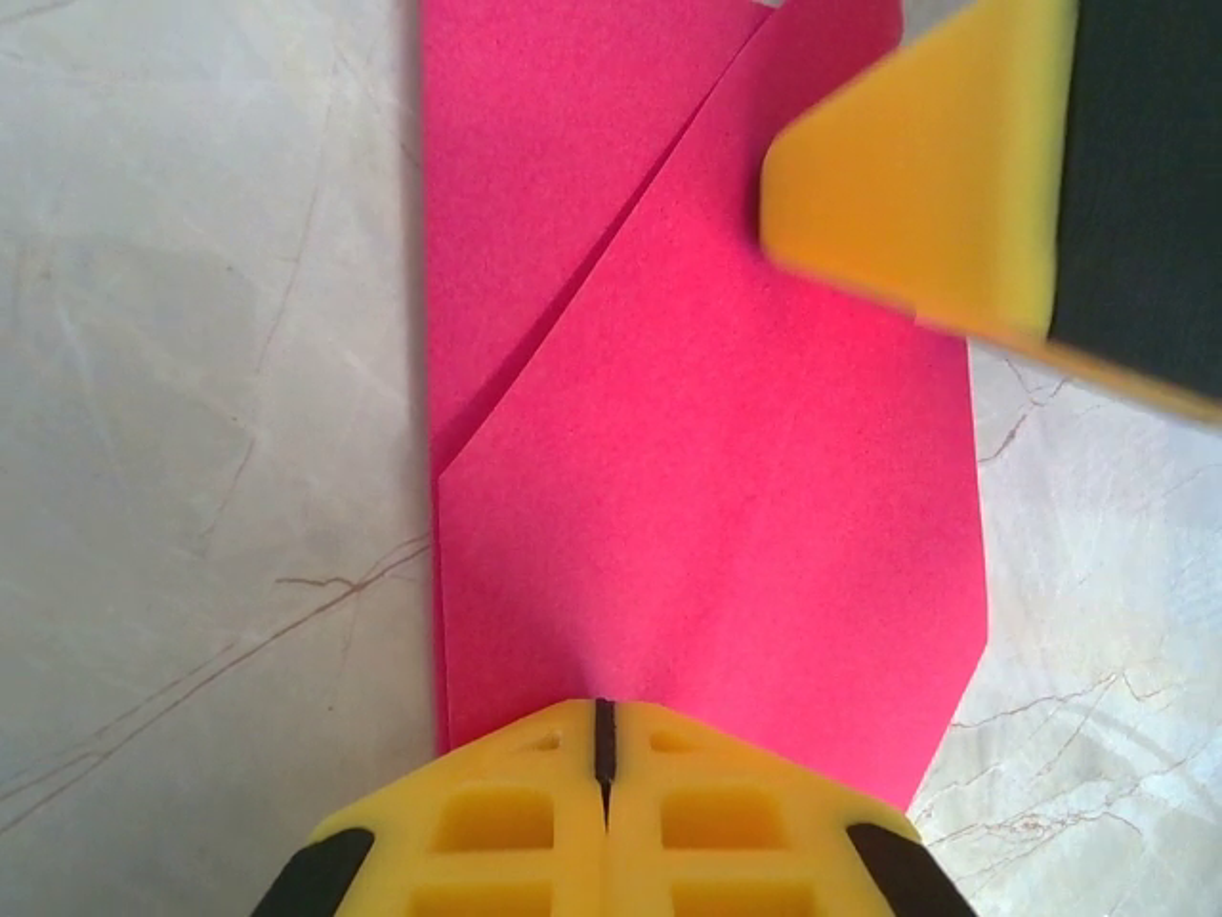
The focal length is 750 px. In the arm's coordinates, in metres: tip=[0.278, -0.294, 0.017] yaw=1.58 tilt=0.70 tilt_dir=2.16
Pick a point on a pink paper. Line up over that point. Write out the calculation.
Pink paper: pixel (711, 514)
Going straight down, the gripper lands at: (591, 734)
Error right in the picture ≈ 0.018 m
Error up in the picture ≈ 0.027 m
Picture right, in the arm's axes = (cos(yaw), sin(yaw)) = (cos(1.58), sin(1.58)) = (-0.009, 1.000)
Picture up, in the arm's axes = (-sin(yaw), cos(yaw)) = (-1.000, -0.009)
Move = error right · picture right + error up · picture up = 0.018 · (-0.009, 1.000) + 0.027 · (-1.000, -0.009) = (-0.027, 0.018) m
Goal = tip + move = (0.278, -0.294) + (-0.027, 0.018) = (0.251, -0.276) m
Length of the move = √((-0.027)² + 0.018²) = 0.032 m
Lined up already (within 0.02 m)? 0.032 ≥ 0.02, so no
